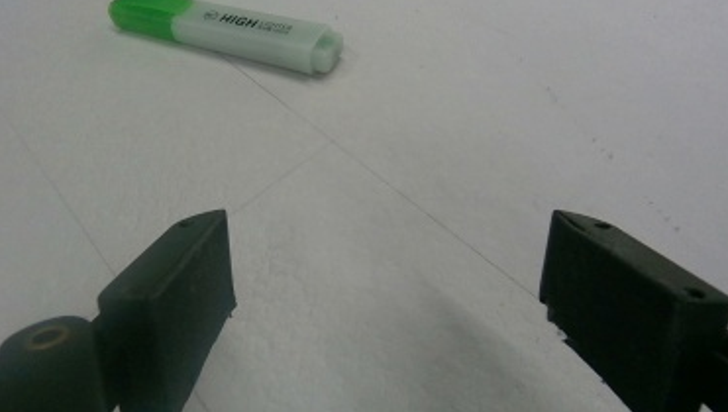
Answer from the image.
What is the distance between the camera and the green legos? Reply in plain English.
I can't see the green legos here.
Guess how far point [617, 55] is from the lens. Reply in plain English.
Relative to the camera, point [617, 55] sits at a depth of 20.7 centimeters.
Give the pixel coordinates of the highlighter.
[228, 30]
